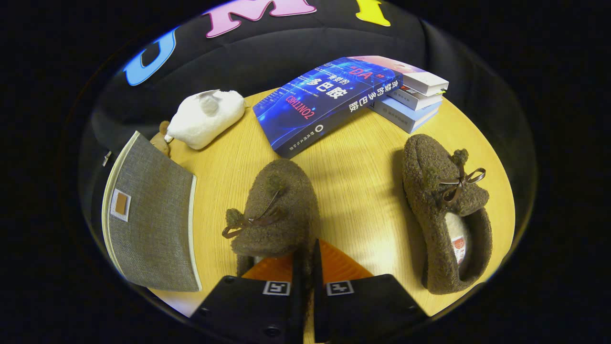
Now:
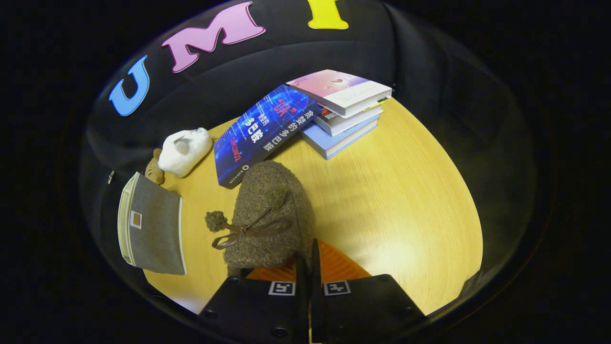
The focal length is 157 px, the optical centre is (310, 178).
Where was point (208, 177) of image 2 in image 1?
[238, 150]
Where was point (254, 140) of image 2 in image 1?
[334, 96]
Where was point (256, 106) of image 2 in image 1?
[316, 71]
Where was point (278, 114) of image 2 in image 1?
[359, 76]
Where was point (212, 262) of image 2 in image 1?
hidden
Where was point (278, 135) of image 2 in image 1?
[366, 95]
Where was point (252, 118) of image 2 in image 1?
[317, 79]
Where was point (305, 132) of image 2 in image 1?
[384, 102]
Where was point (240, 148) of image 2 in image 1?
[310, 105]
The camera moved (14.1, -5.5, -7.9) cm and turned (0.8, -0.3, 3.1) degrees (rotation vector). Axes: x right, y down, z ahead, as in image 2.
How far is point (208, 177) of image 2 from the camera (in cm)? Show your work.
Same point in image 1: (238, 150)
Lens distortion: too large to triangulate
Depth by eye ≈ 36.5 cm
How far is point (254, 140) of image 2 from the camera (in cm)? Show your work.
Same point in image 1: (334, 96)
Lens distortion: too large to triangulate
Depth by eye ≈ 28.8 cm
